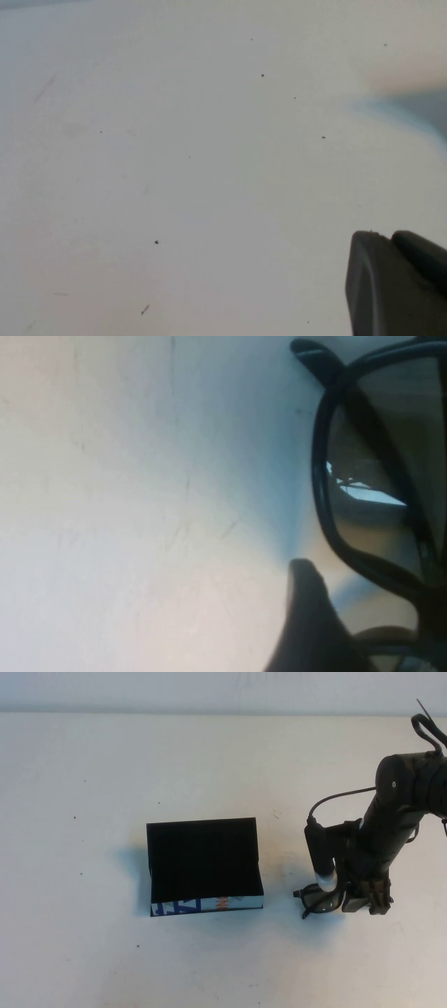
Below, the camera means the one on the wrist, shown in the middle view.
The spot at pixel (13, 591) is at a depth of 13.9cm.
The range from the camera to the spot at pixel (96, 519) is 13.3cm.
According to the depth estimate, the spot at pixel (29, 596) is 13.9cm from the camera.
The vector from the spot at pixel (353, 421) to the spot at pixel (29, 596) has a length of 11.2cm.
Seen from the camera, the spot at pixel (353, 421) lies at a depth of 12.6cm.
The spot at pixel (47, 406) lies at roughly 12.4cm from the camera.
